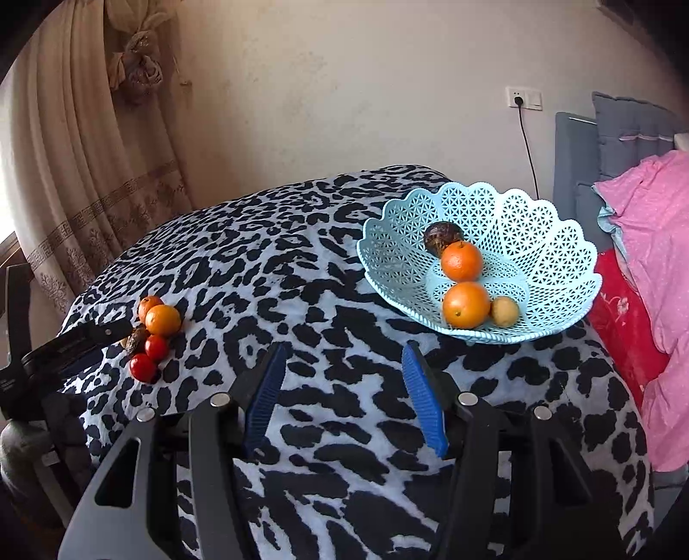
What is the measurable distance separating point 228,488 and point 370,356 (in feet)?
0.525

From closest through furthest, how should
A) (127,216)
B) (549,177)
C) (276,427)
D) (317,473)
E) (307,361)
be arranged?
(317,473)
(276,427)
(307,361)
(127,216)
(549,177)

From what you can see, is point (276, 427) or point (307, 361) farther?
point (307, 361)

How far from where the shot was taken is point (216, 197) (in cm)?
111.7

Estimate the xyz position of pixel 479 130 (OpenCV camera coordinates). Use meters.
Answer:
(0.546, -0.602, 0.818)

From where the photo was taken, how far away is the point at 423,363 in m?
0.100

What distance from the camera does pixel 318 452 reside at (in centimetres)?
14.1

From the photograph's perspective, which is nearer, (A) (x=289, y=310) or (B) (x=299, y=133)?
(A) (x=289, y=310)

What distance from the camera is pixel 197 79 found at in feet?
2.526

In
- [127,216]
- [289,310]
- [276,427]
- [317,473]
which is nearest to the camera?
[317,473]

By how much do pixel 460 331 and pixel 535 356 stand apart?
0.088m

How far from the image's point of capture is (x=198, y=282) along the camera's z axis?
320mm

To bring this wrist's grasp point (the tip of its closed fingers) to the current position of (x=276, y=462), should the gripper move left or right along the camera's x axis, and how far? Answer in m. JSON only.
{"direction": "left", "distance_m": 0.043}

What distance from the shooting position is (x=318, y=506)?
0.112m

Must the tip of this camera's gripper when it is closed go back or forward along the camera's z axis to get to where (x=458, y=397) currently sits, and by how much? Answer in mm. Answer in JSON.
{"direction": "back", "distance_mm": 55}

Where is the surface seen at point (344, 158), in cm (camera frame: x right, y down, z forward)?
(1.2, -49.1, 97.1)

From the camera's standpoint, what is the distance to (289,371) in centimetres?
19.6

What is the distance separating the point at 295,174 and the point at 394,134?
0.436 metres

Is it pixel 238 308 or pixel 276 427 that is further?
pixel 238 308

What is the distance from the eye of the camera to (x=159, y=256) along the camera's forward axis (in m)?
0.426

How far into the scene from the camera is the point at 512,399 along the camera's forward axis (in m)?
0.136

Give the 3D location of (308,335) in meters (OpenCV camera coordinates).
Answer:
(-0.028, 0.045, 0.222)

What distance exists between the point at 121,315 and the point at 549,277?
54.5cm

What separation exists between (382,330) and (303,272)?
121 mm

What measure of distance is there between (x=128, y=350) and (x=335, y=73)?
1.042m

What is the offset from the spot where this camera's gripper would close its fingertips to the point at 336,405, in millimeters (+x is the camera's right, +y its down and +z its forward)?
(-4, 48, 39)

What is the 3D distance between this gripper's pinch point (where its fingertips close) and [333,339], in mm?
85
